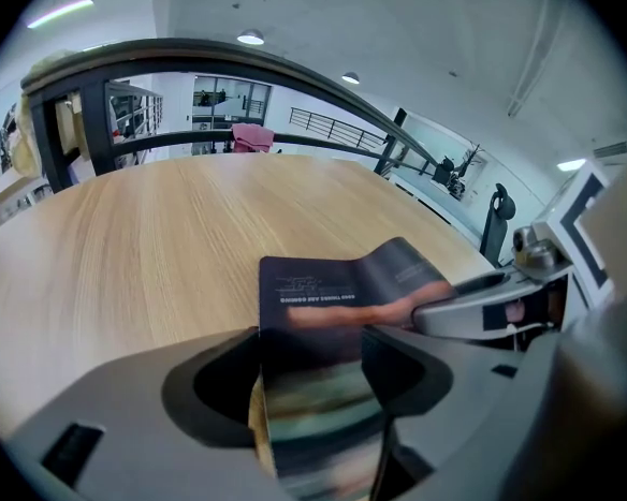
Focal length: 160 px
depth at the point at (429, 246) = 28.9 centimeters
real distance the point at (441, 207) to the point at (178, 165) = 117.2 centimeters
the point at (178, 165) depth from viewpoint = 22.3 centimeters
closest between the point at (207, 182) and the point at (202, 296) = The point at (202, 296)
